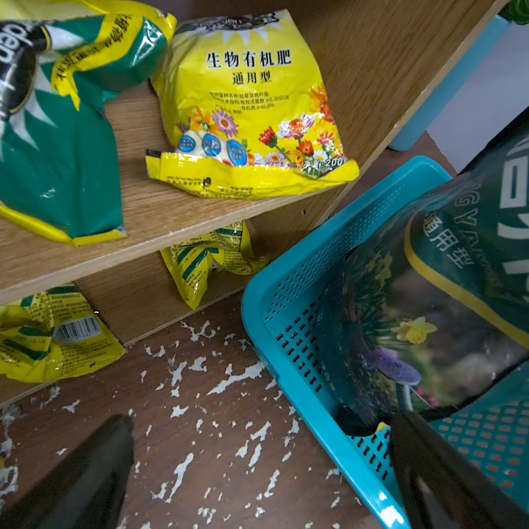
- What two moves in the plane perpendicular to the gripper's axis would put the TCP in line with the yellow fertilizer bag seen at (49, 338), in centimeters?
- 13.3 cm left; 4.0 cm down
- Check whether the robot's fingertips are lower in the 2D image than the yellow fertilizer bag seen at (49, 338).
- yes
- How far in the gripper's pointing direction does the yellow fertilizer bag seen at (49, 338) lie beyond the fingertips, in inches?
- 3.4 in
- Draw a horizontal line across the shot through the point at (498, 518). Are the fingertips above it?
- yes
